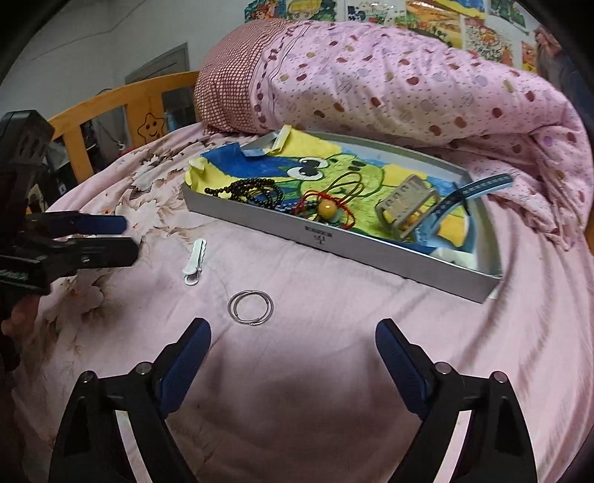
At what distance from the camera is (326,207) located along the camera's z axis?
214 millimetres

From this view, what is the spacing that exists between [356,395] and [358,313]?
58 millimetres

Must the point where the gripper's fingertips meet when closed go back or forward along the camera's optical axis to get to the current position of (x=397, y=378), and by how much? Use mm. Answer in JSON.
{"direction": "back", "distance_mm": 45}

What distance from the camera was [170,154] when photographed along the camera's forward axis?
394mm

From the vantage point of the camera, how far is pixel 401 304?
152mm

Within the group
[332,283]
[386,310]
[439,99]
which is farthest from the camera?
[439,99]

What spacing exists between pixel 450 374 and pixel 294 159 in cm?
36.3

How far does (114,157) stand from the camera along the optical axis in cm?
142.8

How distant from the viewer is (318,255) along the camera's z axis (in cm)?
19.5

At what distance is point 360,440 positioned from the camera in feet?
0.29

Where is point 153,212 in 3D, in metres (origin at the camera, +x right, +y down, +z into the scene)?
(-0.190, -0.063, 0.264)

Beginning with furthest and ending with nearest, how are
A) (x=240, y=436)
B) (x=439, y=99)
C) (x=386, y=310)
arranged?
(x=439, y=99), (x=386, y=310), (x=240, y=436)

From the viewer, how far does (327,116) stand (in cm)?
33.7

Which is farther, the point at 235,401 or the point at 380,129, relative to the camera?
the point at 380,129

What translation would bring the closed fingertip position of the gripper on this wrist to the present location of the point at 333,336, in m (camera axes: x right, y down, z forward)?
(0.025, 0.014, 0.011)

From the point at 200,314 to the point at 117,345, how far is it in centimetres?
7.8

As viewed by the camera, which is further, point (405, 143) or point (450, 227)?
point (405, 143)

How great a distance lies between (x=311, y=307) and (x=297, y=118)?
354 mm

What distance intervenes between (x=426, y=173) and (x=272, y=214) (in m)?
0.27

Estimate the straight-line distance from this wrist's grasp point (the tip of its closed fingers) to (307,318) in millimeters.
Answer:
25

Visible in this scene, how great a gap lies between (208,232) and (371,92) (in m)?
0.31

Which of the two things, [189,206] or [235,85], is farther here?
[235,85]

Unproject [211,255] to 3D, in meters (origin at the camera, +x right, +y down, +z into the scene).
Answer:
(-0.074, -0.003, 0.197)

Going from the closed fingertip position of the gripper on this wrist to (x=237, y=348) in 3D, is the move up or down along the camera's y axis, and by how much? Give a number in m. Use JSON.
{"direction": "down", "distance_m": 0.022}

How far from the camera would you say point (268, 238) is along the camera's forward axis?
213mm

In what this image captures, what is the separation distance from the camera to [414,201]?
0.17m

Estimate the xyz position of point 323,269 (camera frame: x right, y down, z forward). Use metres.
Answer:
(0.024, 0.009, 0.183)
